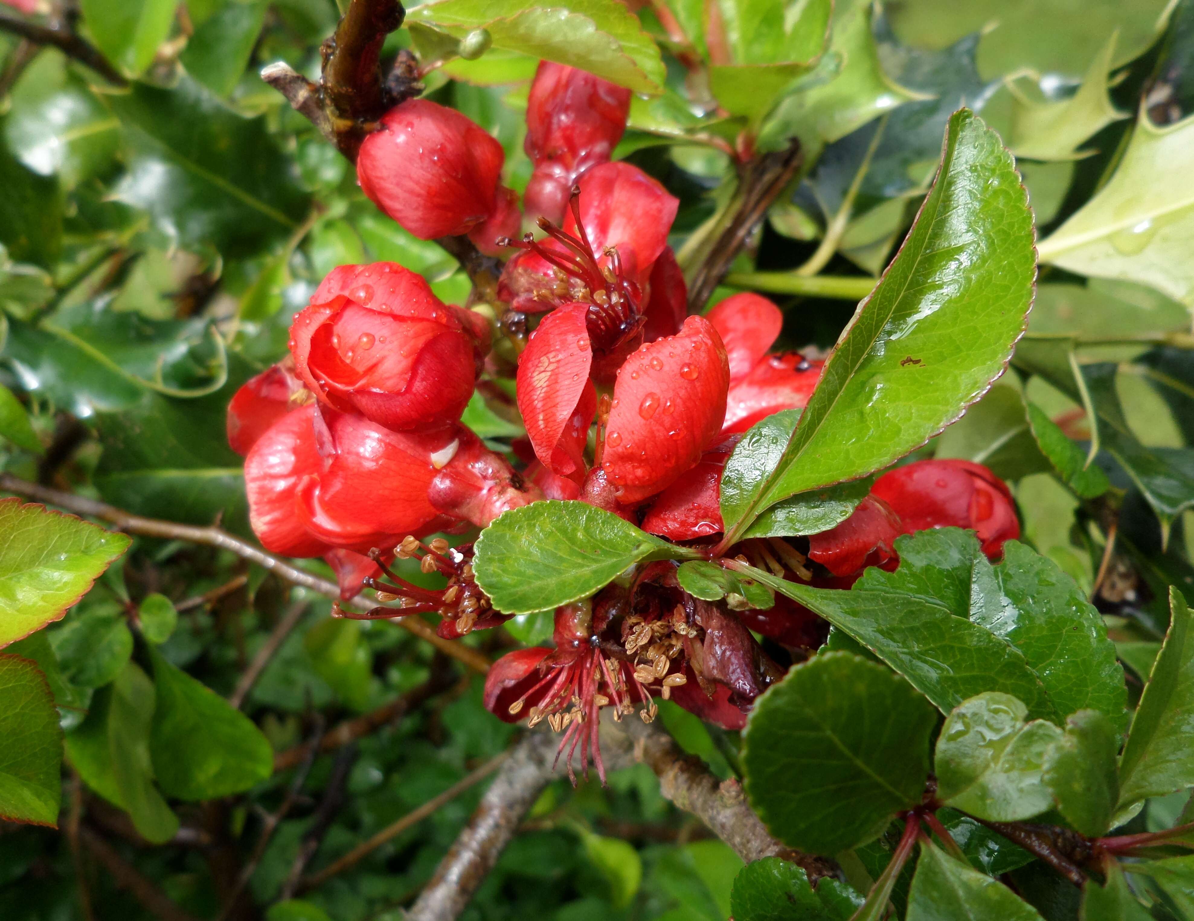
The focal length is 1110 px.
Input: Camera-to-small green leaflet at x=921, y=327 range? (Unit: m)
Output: 0.112m from the camera.
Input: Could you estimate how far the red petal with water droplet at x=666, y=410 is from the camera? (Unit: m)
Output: Roughly 0.118m.
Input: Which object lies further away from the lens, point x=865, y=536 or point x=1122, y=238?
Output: Probably point x=1122, y=238.
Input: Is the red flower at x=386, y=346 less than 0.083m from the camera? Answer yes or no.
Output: No.
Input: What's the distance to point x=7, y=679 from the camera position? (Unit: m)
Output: It's about 0.123m away.
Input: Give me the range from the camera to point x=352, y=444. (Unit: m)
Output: Approximately 0.131m.
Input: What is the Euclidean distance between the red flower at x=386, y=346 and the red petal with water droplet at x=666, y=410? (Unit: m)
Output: Roughly 0.033m in a straight line.
